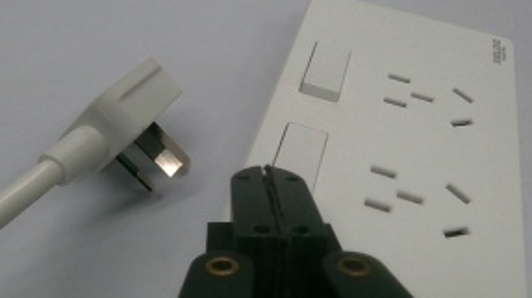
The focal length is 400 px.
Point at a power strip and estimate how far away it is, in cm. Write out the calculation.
Pixel: (403, 143)
Edges: (261, 129), (521, 195)
Apparent size = √((521 - 261)² + (195 - 129)²) = 268 px
Actual size ≈ 8.4 cm
Distance from the camera = focal length × actual size / apparent size = 400 × 8.4 / 268 = 12.5 cm
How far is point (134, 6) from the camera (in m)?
0.202
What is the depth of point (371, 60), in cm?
15.3
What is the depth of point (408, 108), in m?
0.141
